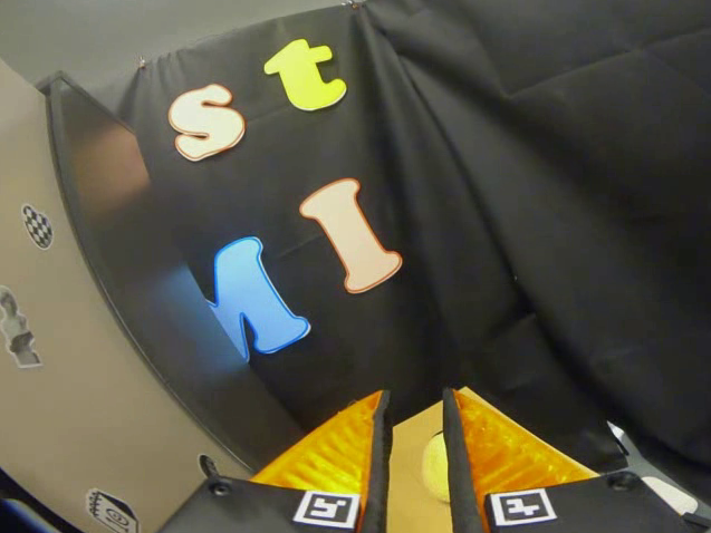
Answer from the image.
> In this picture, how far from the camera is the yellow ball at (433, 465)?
54.9 centimetres
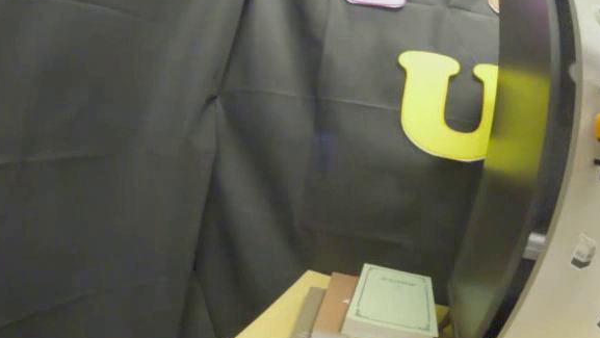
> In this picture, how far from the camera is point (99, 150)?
62.5 centimetres
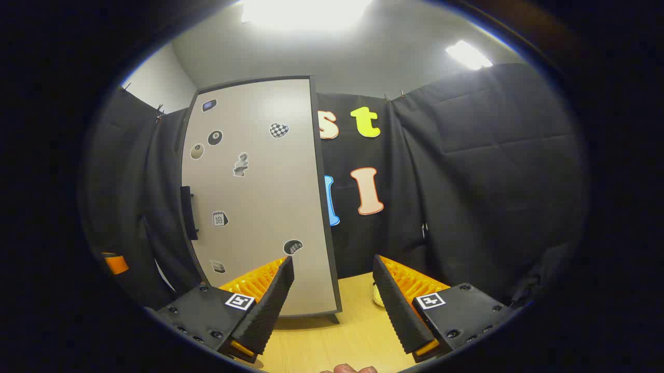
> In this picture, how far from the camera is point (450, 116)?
63.2 centimetres
